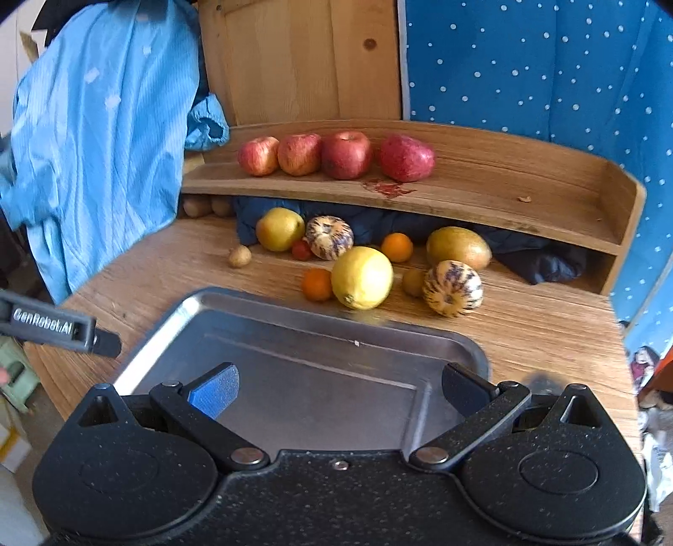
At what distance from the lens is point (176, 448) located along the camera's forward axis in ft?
0.17

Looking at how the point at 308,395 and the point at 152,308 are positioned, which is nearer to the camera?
the point at 308,395

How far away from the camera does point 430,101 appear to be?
343mm

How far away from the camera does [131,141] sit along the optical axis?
1.274 feet

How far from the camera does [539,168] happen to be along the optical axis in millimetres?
321

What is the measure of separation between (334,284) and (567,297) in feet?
0.85

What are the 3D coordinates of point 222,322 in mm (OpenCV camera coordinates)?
(-116, 32, 297)

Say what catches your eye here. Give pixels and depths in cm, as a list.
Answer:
- raised shelf [525, 185]: 34.3 cm
- steel tray [168, 332]: 28.1 cm
- striped melon [452, 288]: 25.4 cm
- tiny red fruit [301, 250]: 36.6 cm
- desk [547, 332]: 25.0 cm
- large lemon [361, 277]: 27.1 cm

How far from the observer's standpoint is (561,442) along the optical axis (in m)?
0.05

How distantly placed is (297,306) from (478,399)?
0.21 metres

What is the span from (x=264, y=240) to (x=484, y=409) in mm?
338

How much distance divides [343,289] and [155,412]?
0.21 metres

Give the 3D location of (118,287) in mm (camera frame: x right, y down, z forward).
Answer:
(-312, -4, 365)

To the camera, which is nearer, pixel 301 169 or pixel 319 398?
pixel 319 398

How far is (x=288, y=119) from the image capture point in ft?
1.49

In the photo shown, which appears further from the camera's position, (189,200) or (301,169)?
(189,200)

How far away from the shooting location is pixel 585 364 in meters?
0.21

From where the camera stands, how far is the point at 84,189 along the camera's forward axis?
0.36 m
